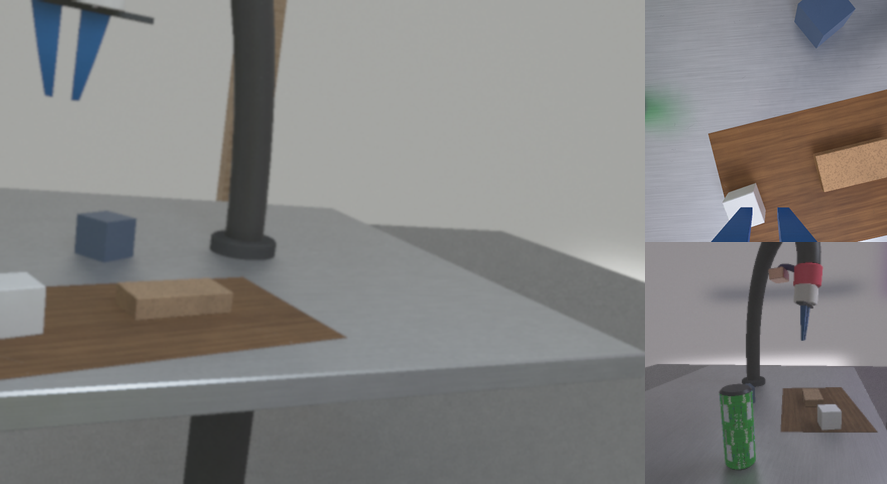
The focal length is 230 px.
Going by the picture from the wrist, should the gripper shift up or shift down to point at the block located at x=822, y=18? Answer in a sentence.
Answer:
Going by the hand-eye camera, the hand must shift toward the block located at x=822, y=18 up.
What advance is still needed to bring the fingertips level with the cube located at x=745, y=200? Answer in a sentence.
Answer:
The approach depth from the fingertips to the cube located at x=745, y=200 is about 0.14 m.
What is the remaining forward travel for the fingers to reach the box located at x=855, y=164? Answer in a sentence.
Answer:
Along where the gripper points, the separation between its tips and the box located at x=855, y=164 is 0.16 m.
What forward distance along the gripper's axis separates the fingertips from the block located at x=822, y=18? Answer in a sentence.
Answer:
The approach depth from the fingertips to the block located at x=822, y=18 is about 0.15 m.
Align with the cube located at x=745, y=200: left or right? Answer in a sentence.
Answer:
Relative to my fingers, the cube located at x=745, y=200 is on my left.
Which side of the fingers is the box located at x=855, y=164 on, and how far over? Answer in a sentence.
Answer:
With respect to the gripper tips, the lateral displacement of the box located at x=855, y=164 is 0.12 m right.
